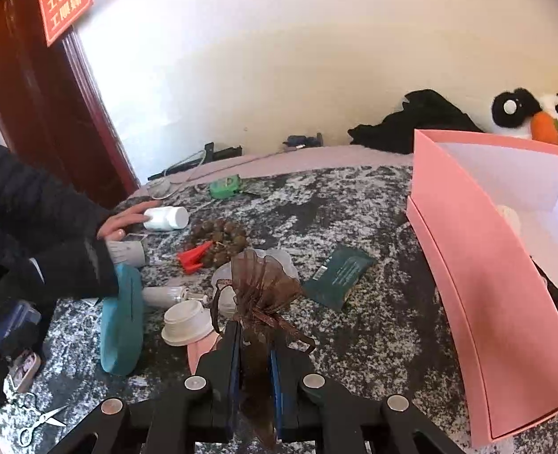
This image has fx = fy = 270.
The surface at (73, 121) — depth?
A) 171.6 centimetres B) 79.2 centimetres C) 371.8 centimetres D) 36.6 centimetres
B) 79.2 centimetres
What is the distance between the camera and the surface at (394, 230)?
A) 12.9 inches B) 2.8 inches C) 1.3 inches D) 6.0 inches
A) 12.9 inches
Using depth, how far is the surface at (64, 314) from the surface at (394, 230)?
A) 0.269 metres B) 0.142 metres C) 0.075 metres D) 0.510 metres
D) 0.510 metres
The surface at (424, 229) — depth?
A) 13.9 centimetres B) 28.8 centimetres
B) 28.8 centimetres
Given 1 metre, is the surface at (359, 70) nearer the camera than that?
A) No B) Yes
B) Yes
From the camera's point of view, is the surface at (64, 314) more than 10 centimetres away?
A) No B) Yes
B) Yes
